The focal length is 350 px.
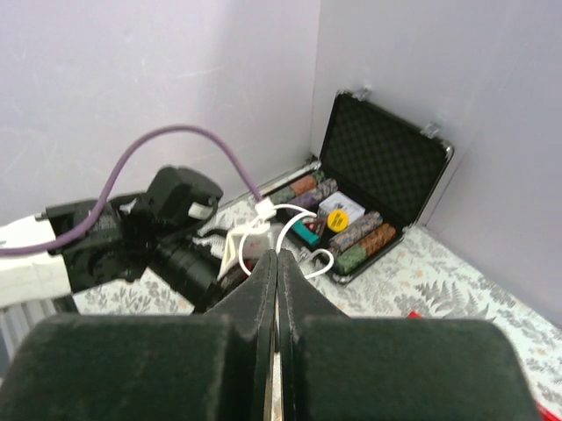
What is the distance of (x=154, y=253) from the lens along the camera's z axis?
36.1 cm

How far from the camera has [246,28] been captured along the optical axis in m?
0.671

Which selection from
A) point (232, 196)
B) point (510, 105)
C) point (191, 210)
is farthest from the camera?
point (232, 196)

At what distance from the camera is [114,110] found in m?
0.598

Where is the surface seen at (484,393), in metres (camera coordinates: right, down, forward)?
(0.018, 0.016, 0.030)

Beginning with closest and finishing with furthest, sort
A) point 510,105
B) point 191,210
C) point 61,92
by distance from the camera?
1. point 191,210
2. point 61,92
3. point 510,105

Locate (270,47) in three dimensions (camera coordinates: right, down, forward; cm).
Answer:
(-2.4, -35.5, 73.1)

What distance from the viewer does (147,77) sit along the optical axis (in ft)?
1.977

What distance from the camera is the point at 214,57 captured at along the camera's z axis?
0.663m

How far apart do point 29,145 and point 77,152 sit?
72 millimetres

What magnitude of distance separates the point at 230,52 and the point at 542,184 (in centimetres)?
61.6

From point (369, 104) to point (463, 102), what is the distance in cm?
19.5

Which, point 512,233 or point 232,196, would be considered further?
point 232,196

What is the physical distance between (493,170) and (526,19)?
0.812ft

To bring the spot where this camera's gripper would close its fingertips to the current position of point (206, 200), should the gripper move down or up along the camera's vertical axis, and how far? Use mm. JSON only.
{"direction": "up", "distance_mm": 34}

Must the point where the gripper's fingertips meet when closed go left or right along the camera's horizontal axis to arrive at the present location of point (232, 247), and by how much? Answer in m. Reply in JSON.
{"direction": "left", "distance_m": 0.046}

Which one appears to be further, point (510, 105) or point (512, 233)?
point (512, 233)

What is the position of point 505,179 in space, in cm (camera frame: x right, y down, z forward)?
(41.2, -6.4, 62.7)

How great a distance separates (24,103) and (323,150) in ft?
2.056

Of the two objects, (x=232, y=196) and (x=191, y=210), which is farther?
(x=232, y=196)

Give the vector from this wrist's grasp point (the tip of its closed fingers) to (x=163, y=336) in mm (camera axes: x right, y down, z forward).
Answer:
(-10, -7, -116)

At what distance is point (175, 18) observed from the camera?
0.575 metres

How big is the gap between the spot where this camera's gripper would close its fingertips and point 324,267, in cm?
58.2

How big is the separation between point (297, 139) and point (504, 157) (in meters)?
0.516

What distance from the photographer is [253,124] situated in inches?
32.69

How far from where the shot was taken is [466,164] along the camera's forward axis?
26.44 inches

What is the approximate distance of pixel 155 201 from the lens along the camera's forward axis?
342mm
